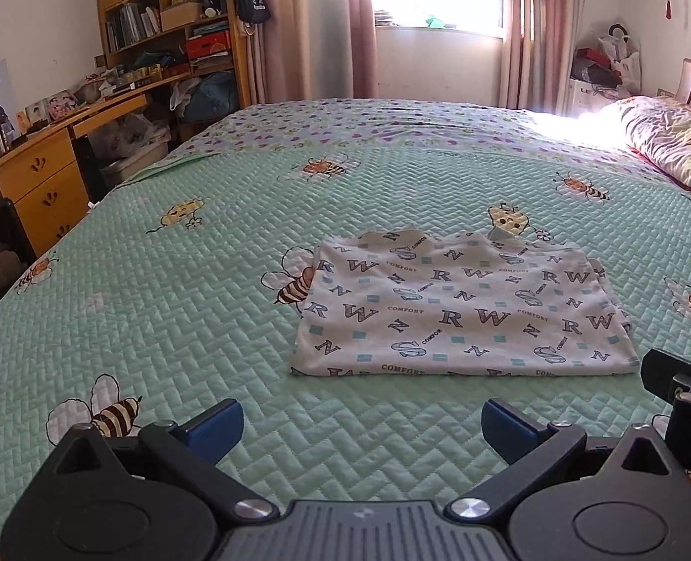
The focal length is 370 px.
(1) please estimate depth for the surface at (648, 212)
No need to be exact.
Solution: Close to 605 mm.
(2) please estimate depth for the green bee-print bedspread seen at (210, 289)
No need to be exact.
Solution: Close to 450 mm.
(3) please estimate depth for the surface at (628, 71)
No need to be exact.
Solution: Close to 1546 mm.
(4) please estimate depth for the surface at (255, 31)
No need to be exact.
Solution: Close to 1857 mm.
(5) please estimate depth for the surface at (439, 292)
No need to be exact.
Solution: Close to 418 mm.
